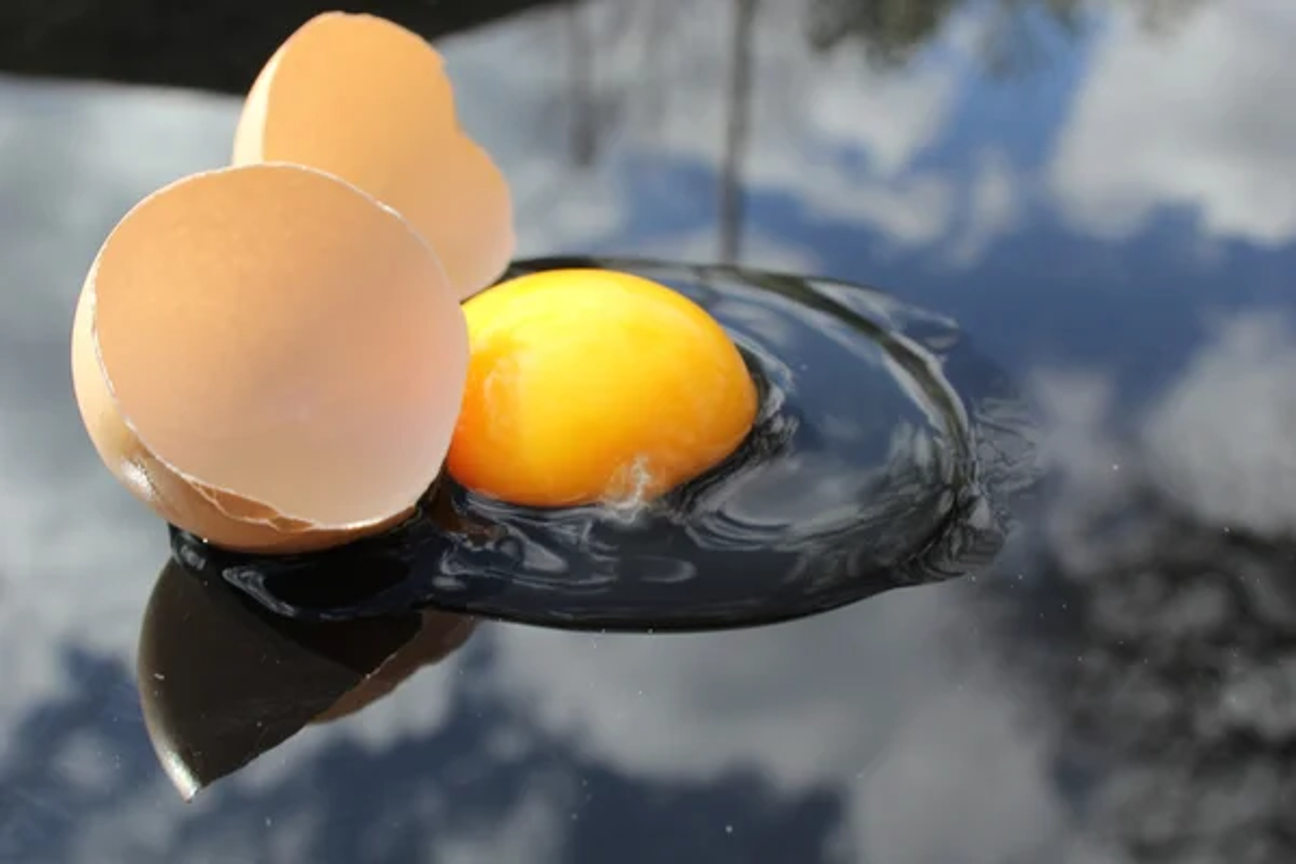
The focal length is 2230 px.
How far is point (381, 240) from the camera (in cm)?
24.0
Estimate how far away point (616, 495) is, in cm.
25.7
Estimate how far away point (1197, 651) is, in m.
0.248
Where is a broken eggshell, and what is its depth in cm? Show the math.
Pixel: (271, 359)
Endpoints: (106, 243), (435, 476)
Apparent size = √((435 − 106)² + (476 − 243)²) = 403 px
Actual size ≈ 4.3 cm
Depth = focal length × actual size / apparent size = 2230 × 4.3 / 403 = 23.8 cm
